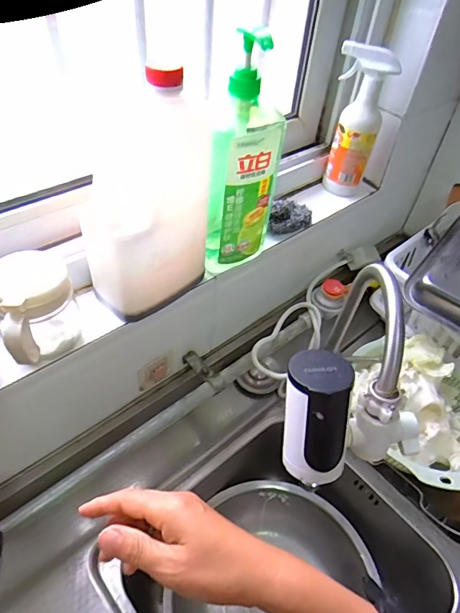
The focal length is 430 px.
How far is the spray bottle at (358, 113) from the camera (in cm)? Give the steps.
Edge pixels: (372, 45), (349, 196)
True size ≈ 27.0 cm
Size in pixels = sqrt((372 - 349)^2 + (196 - 45)^2) = 153 px
Depth = focal length * true size / size in pixels = 430 * 27.0 / 153 = 75.9 cm
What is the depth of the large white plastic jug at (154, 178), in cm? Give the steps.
Edge pixels: (152, 66), (139, 318)
True size ≈ 29.3 cm
Size in pixels = sqrt((152 - 139)^2 + (318 - 66)^2) = 252 px
Depth = focal length * true size / size in pixels = 430 * 29.3 / 252 = 50.0 cm
